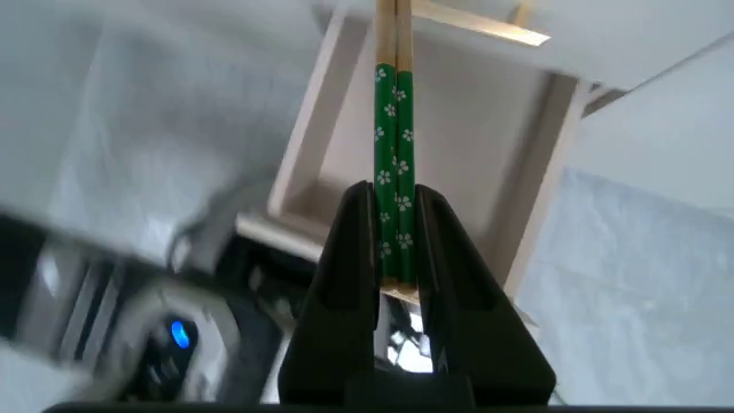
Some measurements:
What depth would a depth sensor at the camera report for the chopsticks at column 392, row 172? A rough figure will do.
The chopsticks at column 392, row 172 sits about 13 centimetres away.
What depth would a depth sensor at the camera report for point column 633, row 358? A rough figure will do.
Point column 633, row 358 sits about 95 centimetres away.
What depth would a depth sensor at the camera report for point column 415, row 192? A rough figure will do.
Point column 415, row 192 sits about 13 centimetres away.
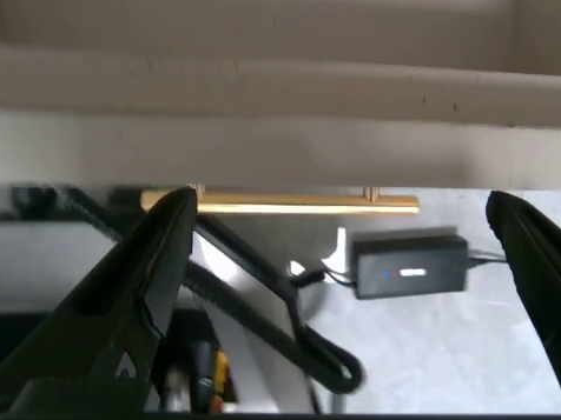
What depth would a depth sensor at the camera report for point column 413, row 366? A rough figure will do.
Point column 413, row 366 sits about 76 centimetres away.
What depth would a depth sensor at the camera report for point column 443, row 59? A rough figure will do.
Point column 443, row 59 sits about 26 centimetres away.
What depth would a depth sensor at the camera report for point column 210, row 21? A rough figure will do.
Point column 210, row 21 sits about 26 centimetres away.
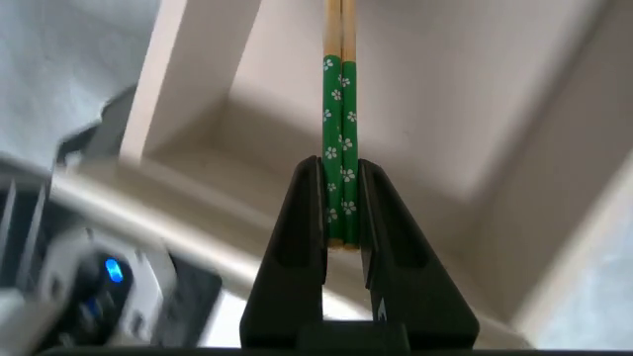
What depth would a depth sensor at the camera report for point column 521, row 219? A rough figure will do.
Point column 521, row 219 sits about 30 centimetres away.
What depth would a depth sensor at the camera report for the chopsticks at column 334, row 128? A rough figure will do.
The chopsticks at column 334, row 128 sits about 13 centimetres away.
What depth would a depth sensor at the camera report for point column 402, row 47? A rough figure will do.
Point column 402, row 47 sits about 34 centimetres away.
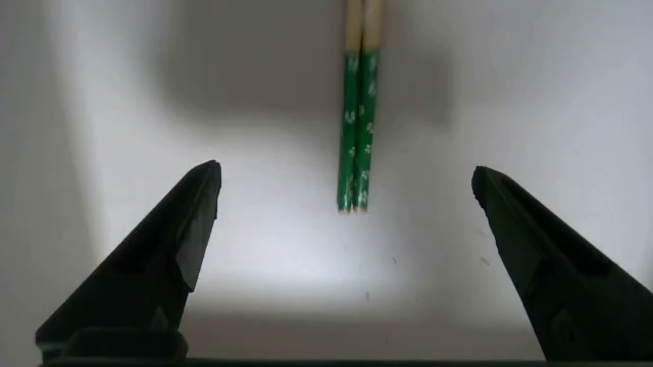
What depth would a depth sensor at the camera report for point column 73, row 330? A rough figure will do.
Point column 73, row 330 sits about 6 centimetres away.
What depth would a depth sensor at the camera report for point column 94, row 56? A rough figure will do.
Point column 94, row 56 sits about 14 centimetres away.
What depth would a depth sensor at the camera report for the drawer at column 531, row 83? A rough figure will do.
The drawer at column 531, row 83 sits about 15 centimetres away.
